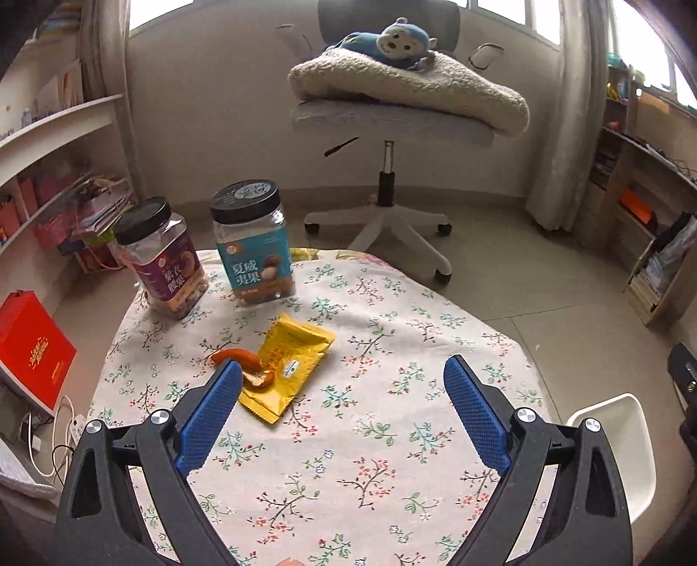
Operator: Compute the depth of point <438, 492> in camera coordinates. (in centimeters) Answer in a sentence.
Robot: Point <438, 492> is at a depth of 19.3 centimeters.
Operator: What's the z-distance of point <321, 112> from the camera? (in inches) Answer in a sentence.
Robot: The z-distance from the camera to point <321, 112> is 18.3 inches.
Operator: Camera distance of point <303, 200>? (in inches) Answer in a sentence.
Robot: The distance between the lens and point <303, 200> is 47.3 inches.
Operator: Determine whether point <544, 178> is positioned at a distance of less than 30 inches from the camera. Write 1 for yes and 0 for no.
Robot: 0
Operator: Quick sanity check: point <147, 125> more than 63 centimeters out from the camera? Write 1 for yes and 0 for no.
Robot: 1
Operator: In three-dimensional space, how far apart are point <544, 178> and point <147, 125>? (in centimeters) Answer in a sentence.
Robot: Point <544, 178> and point <147, 125> are 190.0 centimeters apart.
